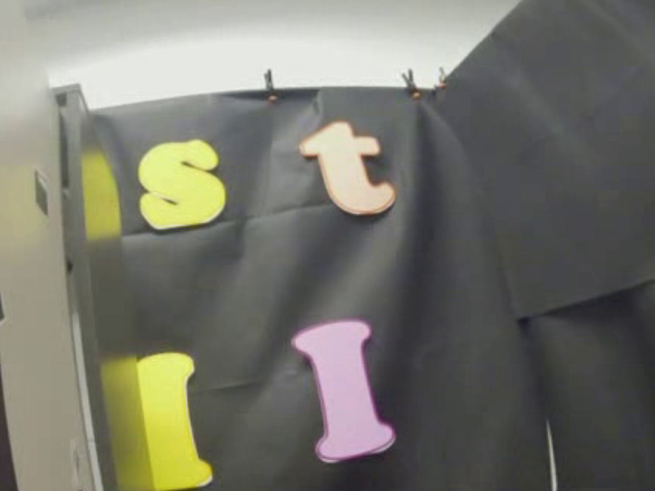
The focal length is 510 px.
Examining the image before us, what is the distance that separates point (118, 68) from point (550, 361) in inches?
51.71

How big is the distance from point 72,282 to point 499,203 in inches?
34.13

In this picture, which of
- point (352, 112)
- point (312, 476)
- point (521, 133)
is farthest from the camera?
point (352, 112)

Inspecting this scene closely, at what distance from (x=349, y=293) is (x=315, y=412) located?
26.0 centimetres

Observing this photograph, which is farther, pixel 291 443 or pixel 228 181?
pixel 228 181

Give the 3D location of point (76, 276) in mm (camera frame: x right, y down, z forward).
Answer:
(-219, 24, 396)

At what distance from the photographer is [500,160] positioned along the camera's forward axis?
1.00 meters

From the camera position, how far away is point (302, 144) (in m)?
1.07

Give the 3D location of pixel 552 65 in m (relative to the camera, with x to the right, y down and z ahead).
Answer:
(0.447, -0.414, 0.838)

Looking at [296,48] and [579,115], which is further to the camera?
[296,48]

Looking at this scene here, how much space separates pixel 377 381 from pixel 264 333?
0.758 feet

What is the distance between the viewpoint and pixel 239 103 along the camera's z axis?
1.12 metres

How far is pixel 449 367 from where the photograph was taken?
0.90m

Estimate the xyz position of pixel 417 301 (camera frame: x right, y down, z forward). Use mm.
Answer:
(175, 115, 944)

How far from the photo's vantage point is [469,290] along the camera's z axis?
96.7cm

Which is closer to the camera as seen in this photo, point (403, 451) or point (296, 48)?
point (403, 451)

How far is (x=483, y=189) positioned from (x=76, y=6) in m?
1.42

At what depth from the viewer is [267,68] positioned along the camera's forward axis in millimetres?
1217

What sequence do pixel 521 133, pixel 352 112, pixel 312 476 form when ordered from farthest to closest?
pixel 352 112
pixel 521 133
pixel 312 476

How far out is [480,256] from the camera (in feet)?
3.29

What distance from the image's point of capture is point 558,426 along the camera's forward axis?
2.796 ft

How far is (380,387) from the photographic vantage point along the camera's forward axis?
34.02 inches

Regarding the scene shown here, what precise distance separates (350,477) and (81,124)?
75.7 cm
